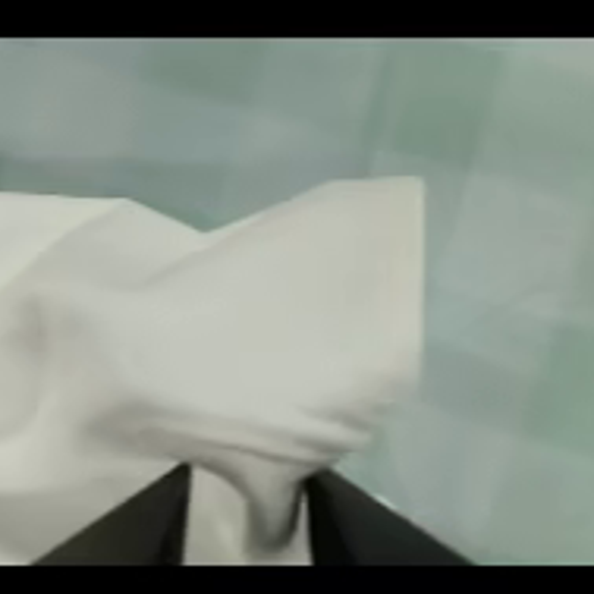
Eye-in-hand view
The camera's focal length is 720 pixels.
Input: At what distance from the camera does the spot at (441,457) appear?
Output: 24.9 centimetres
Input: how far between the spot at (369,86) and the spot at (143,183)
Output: 8.7 centimetres
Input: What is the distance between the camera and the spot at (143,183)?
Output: 26.3 centimetres
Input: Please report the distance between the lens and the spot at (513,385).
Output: 24.8 centimetres
